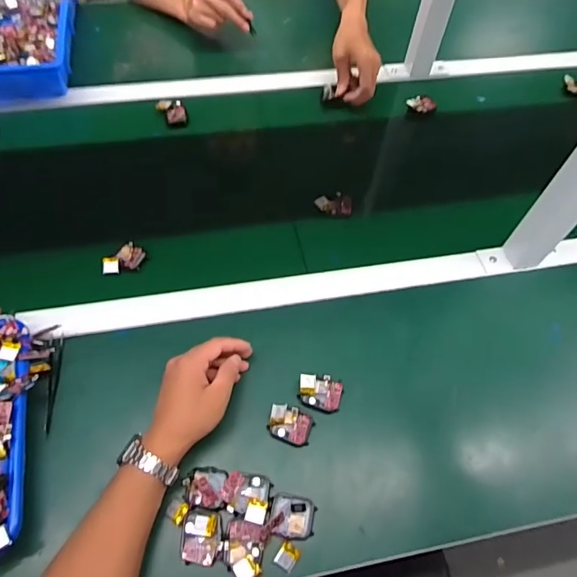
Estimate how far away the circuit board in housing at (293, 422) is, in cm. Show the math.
Opposite edges: (269, 417), (311, 430)
True size ≈ 5.0 cm
Size in pixels = sqrt((311 - 269)^2 + (430 - 417)^2) = 44 px
Focal length ≈ 460 px
Distance from the camera = focal length * true size / size in pixels = 460 * 5.0 / 44 = 52.3 cm
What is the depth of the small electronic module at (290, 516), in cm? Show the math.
Opposite edges: (269, 516), (314, 516)
True size ≈ 4.6 cm
Size in pixels = 314 - 269 = 45 px
Distance from the camera = focal length * true size / size in pixels = 460 * 4.6 / 45 = 47.0 cm
